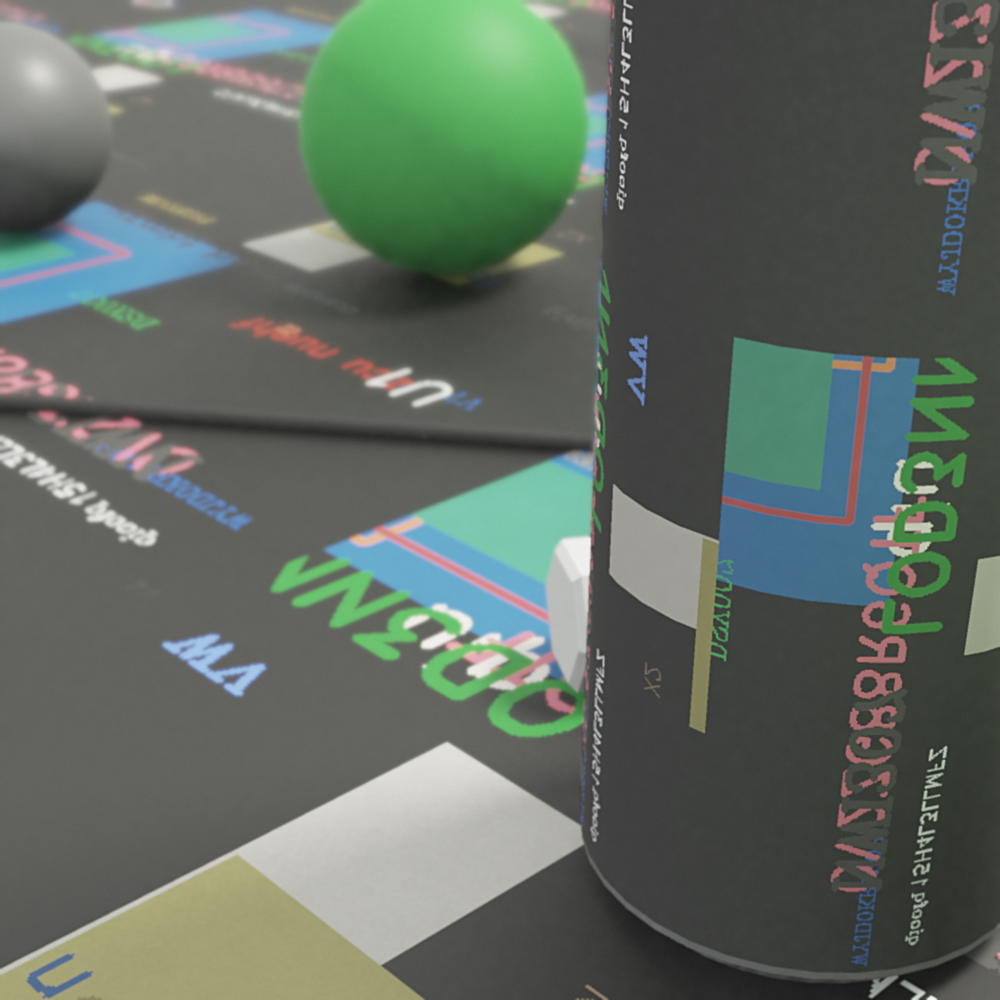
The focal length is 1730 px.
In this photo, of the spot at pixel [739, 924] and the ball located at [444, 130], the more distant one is the ball located at [444, 130].
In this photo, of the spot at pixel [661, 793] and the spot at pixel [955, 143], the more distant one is the spot at pixel [661, 793].
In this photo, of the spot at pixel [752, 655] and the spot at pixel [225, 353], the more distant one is the spot at pixel [225, 353].
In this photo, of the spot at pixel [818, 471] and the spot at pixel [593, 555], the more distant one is the spot at pixel [593, 555].
